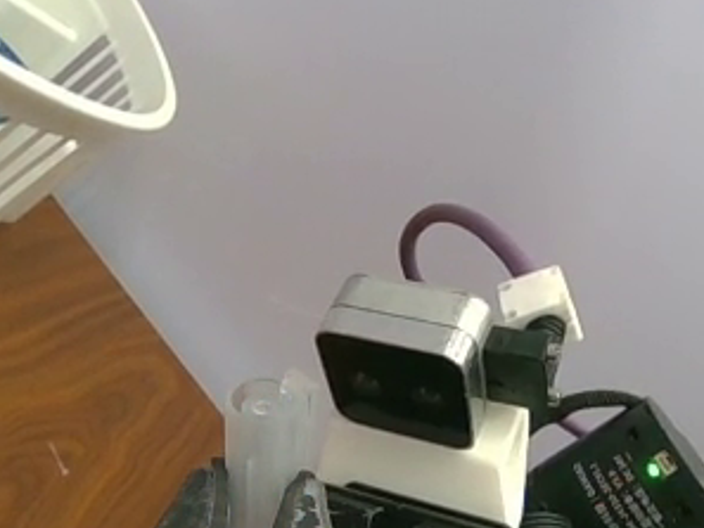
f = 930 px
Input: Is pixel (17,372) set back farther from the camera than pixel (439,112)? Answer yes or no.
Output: No.
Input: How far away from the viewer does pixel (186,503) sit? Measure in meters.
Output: I'd say 0.124 m.
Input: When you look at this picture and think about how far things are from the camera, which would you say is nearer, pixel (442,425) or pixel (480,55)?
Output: pixel (442,425)
